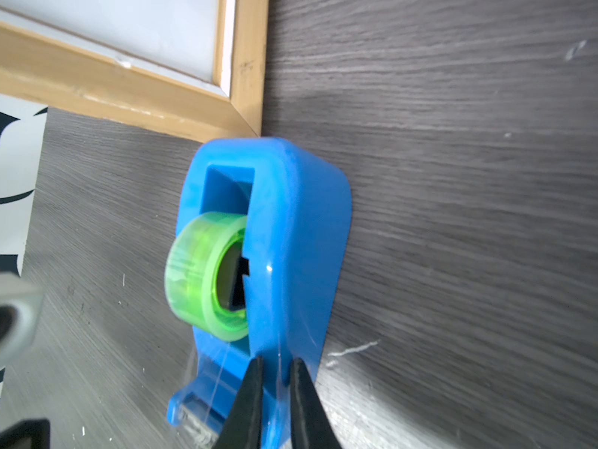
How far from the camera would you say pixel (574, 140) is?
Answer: 8.3 centimetres
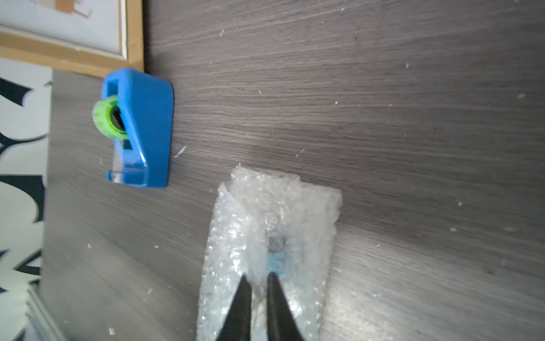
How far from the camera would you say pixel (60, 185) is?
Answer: 41.9 centimetres
